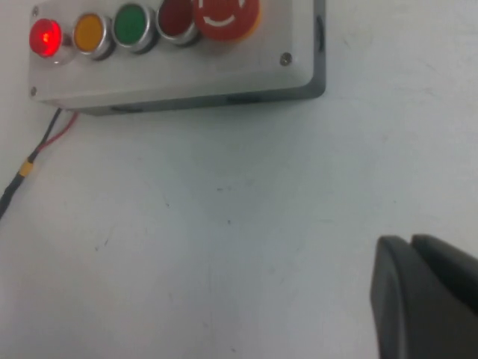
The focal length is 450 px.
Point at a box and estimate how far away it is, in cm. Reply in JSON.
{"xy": [187, 71], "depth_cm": 27.3}
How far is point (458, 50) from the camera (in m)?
0.271
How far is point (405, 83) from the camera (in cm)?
28.4
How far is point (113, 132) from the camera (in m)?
0.381
